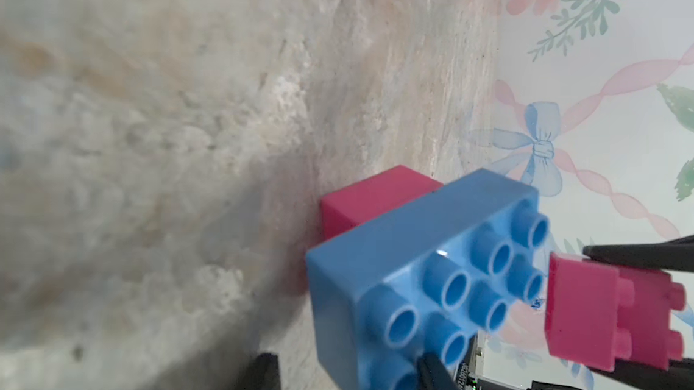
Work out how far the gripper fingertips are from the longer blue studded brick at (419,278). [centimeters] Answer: 2.9
